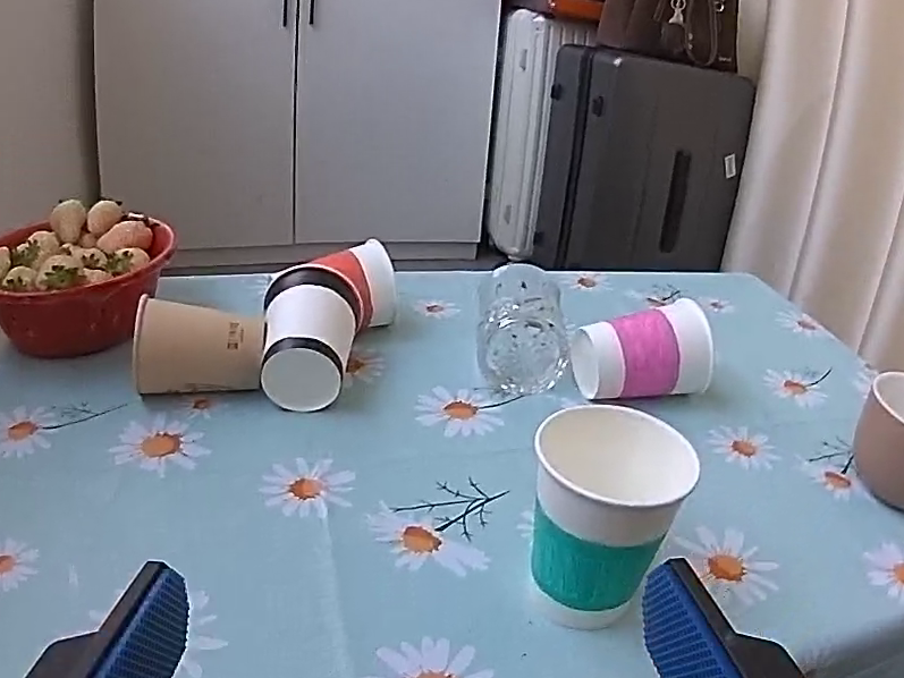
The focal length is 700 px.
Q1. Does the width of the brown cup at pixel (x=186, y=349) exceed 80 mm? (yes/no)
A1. no

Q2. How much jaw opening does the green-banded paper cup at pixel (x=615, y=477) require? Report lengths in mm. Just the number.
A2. 60

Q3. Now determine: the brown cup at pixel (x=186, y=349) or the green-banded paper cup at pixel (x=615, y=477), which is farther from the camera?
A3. brown cup

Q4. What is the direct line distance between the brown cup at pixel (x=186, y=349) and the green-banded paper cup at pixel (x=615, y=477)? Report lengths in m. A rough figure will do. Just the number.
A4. 0.29

